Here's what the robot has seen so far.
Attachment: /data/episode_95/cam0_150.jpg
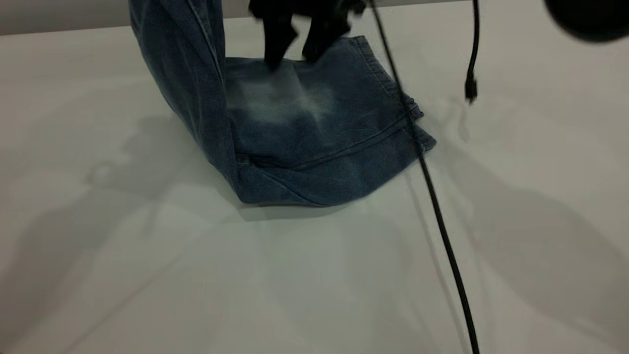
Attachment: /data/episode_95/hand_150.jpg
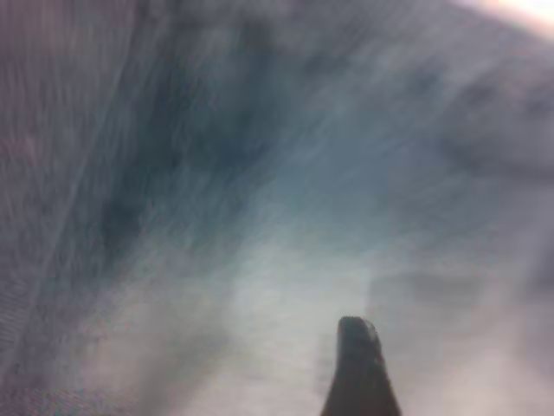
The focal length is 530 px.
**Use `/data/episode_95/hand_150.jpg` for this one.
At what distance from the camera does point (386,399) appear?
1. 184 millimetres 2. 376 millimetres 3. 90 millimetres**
3

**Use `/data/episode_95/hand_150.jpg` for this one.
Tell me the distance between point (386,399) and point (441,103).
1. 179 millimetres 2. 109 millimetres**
2

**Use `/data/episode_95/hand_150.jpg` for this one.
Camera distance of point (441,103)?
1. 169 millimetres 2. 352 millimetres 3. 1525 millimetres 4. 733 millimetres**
1

